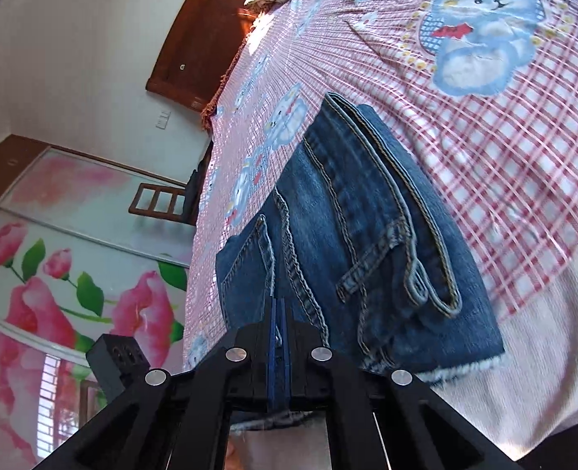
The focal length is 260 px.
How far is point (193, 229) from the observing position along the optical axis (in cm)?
193.6

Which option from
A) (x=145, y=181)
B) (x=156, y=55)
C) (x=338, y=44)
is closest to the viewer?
(x=338, y=44)

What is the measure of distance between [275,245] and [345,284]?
0.246 feet

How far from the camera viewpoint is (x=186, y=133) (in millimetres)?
1898

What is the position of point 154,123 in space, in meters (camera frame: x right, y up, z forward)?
(-1.091, 0.924, 1.773)

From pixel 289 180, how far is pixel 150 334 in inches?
57.42

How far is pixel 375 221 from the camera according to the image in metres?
0.132

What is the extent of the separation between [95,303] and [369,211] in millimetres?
1603

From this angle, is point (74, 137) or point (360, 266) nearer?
point (360, 266)

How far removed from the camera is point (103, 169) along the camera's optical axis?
1.795 metres

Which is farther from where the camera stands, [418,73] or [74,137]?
[74,137]

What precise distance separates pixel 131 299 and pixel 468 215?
1.646 meters

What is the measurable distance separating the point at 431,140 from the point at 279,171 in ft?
0.721

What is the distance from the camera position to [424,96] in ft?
0.483

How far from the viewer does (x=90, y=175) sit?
1.675m

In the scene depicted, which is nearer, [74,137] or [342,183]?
[342,183]

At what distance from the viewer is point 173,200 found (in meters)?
1.645

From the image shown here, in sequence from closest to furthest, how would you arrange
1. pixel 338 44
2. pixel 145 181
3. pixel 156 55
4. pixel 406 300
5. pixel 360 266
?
pixel 406 300, pixel 360 266, pixel 338 44, pixel 156 55, pixel 145 181

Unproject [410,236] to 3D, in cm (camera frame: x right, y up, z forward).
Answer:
(5.9, 0.0, 11.5)

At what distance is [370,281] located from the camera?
0.130 metres

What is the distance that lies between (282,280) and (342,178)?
8.4 centimetres

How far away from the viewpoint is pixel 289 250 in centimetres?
18.5

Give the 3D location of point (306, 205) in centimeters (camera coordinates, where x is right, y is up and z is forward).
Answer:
(1.2, 2.1, 17.9)
